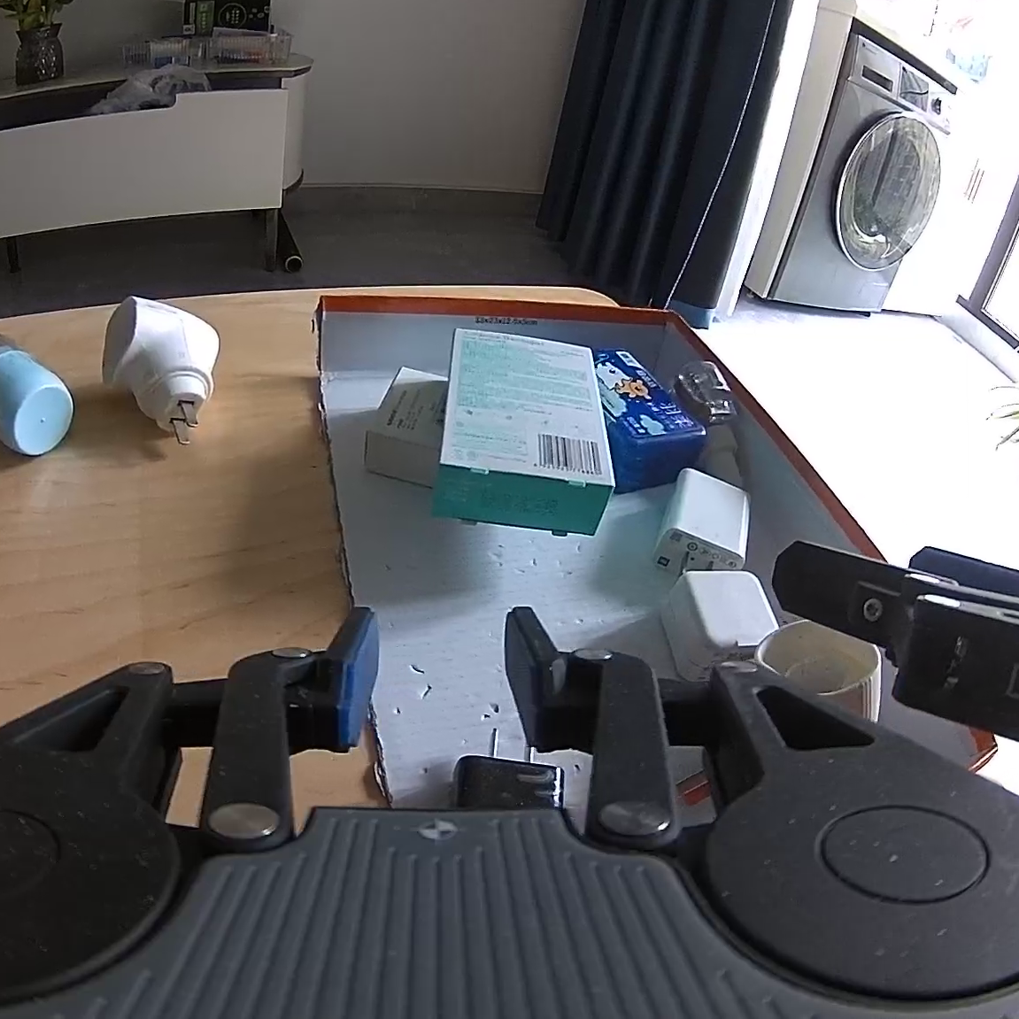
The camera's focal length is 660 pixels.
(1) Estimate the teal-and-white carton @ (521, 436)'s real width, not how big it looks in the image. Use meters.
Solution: It measures about 0.066 meters.
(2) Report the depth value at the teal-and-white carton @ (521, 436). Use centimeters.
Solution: Around 25.8 centimeters.
